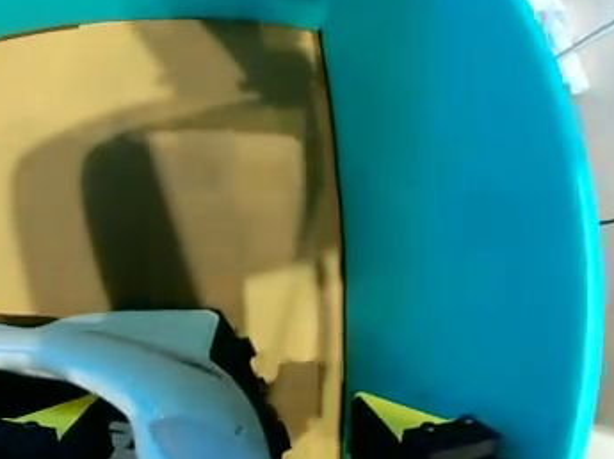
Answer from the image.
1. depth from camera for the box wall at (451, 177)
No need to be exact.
11 cm
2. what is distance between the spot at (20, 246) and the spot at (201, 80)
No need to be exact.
13 cm
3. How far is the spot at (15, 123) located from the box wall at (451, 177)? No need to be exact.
21 cm
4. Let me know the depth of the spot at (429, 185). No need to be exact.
12 cm
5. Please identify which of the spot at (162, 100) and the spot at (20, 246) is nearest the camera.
The spot at (20, 246)
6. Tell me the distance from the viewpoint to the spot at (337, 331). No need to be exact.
19 cm
